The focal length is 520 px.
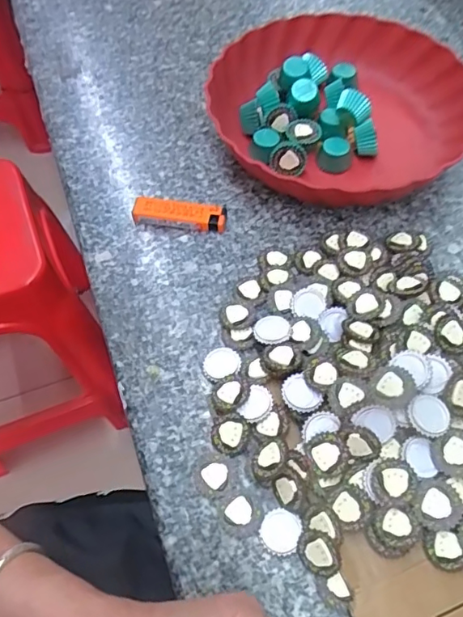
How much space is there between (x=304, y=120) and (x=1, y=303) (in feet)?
1.653

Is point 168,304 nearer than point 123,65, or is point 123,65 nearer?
point 168,304

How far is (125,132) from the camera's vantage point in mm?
530

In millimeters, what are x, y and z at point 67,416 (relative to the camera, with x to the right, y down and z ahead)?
(-309, 204, 987)

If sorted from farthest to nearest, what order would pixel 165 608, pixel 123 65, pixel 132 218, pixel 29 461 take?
pixel 29 461 → pixel 123 65 → pixel 132 218 → pixel 165 608

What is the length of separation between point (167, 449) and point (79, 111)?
14.54 inches

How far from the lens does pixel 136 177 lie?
495 millimetres

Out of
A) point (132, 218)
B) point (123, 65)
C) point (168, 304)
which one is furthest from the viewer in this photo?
point (123, 65)

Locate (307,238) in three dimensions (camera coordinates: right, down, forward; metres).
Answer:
(0.066, -0.060, 0.451)

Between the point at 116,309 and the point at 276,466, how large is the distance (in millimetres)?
182

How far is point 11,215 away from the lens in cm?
81.2

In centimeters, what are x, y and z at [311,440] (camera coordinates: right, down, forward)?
(5.1, 8.5, 33.1)

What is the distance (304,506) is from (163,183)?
31.5cm

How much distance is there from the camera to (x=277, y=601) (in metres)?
0.304

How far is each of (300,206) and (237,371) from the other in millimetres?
174

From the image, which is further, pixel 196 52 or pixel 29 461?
pixel 29 461

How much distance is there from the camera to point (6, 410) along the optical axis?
3.812 feet

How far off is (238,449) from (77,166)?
0.317m

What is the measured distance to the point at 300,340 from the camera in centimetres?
38.0

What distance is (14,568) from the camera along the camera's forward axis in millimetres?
281

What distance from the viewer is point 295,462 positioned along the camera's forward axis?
0.323 meters

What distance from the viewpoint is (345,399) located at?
33.7 centimetres

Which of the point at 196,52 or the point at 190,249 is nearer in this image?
the point at 190,249
